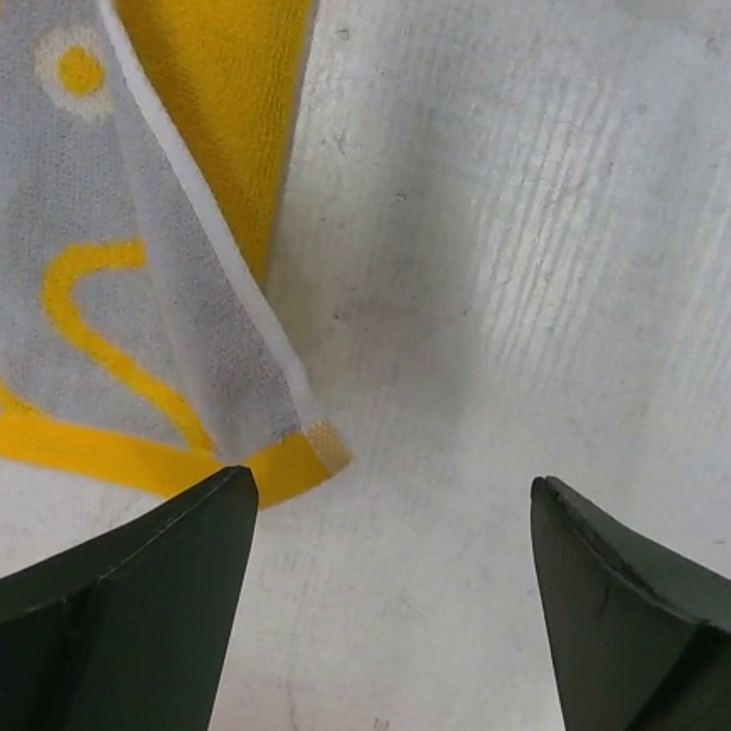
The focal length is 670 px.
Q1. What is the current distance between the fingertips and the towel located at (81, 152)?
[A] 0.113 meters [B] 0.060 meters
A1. A

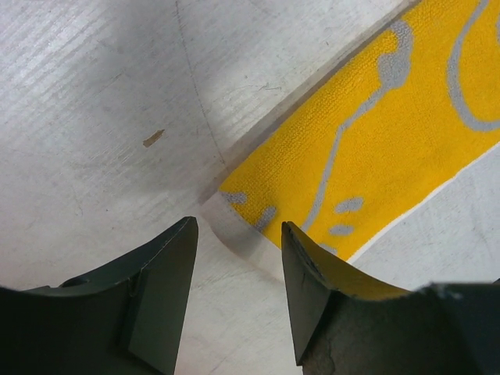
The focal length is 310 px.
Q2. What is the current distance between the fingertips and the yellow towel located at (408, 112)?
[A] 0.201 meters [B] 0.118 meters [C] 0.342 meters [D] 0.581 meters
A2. B

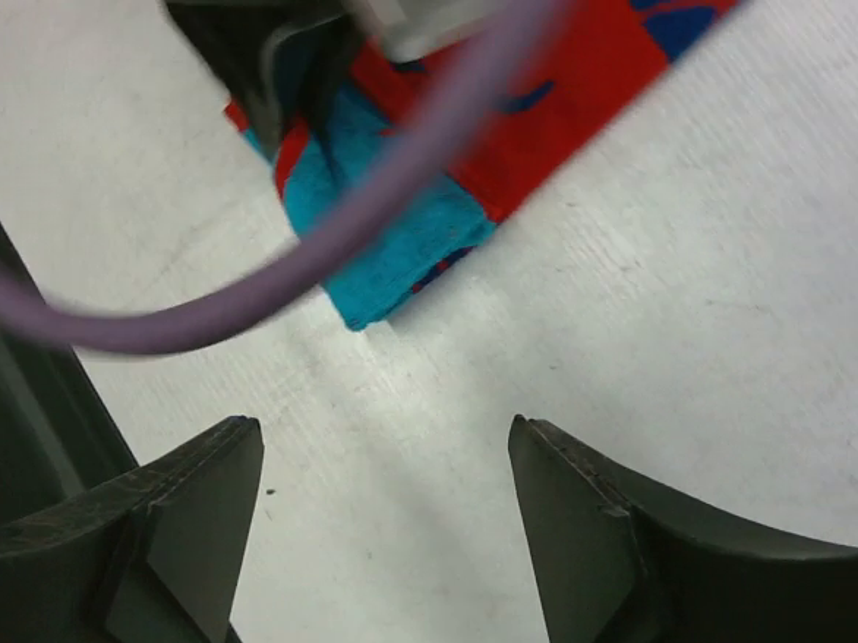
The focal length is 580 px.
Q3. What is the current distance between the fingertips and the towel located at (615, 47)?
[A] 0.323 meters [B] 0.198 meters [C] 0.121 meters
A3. B

